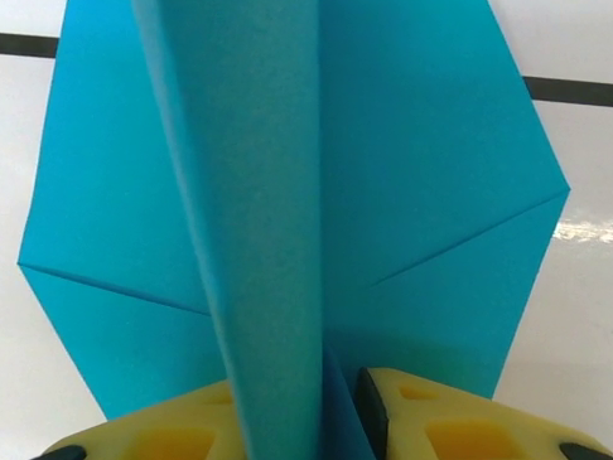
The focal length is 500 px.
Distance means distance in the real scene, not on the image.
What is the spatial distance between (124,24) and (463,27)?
0.059 m

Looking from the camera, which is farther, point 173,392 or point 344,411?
point 173,392

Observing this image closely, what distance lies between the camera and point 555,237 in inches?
3.47

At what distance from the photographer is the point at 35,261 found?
97mm

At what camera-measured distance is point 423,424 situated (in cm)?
6.9

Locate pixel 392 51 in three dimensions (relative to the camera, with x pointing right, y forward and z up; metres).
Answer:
(0.014, 0.082, 0.030)

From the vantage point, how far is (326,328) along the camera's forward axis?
0.090 meters

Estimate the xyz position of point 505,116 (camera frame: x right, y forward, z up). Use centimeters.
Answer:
(3.4, 8.3, 1.9)

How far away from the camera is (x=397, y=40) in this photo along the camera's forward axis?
0.268ft

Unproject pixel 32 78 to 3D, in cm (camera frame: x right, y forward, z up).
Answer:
(-5.2, 9.3, 2.9)

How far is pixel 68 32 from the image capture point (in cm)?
9.0

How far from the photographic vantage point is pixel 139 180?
91mm

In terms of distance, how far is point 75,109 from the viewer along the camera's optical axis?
0.091 m

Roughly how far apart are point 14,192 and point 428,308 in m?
0.082

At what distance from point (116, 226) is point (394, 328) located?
0.179 feet

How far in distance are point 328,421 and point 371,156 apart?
0.043 m

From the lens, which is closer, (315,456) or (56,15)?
(315,456)

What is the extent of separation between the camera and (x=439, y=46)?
0.082 m

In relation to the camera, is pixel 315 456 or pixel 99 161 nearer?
pixel 315 456

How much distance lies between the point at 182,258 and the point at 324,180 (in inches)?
1.19

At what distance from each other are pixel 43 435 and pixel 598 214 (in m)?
0.114
